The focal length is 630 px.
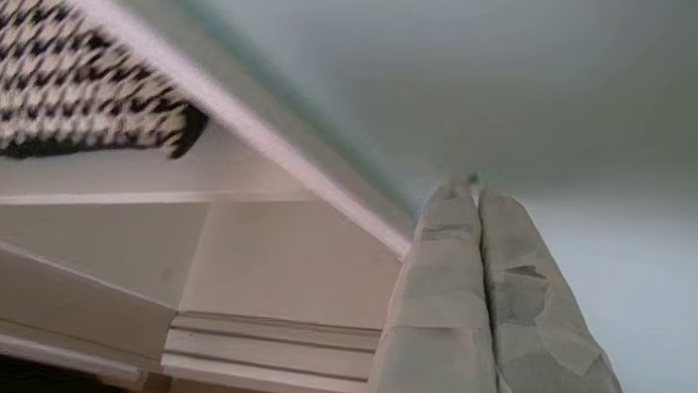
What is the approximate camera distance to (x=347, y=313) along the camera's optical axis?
967 mm

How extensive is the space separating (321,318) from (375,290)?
0.333 ft

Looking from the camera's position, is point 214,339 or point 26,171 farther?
point 214,339

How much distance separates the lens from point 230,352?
104.9 cm

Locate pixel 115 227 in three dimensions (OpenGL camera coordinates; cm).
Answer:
(-36.3, -4.9, -102.0)

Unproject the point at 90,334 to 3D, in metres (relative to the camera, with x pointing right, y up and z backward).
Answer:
(-0.398, -0.214, -1.003)

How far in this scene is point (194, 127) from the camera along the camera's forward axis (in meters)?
0.45

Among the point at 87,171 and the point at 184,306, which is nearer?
the point at 87,171

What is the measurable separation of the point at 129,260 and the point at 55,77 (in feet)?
2.00

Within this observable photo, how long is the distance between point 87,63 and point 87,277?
60.2 cm

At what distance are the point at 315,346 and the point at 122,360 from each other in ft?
1.08

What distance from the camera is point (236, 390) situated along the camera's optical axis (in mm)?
1104

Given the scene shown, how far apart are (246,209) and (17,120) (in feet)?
2.13

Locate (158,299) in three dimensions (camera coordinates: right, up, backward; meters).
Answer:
(-0.321, -0.175, -1.095)

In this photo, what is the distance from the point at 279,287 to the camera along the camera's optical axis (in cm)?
105.3

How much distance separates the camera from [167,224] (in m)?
1.11

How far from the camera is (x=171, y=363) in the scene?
1.10 meters

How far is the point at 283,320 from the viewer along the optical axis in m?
1.03

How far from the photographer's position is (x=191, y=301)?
113.3 cm

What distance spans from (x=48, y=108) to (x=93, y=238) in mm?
534
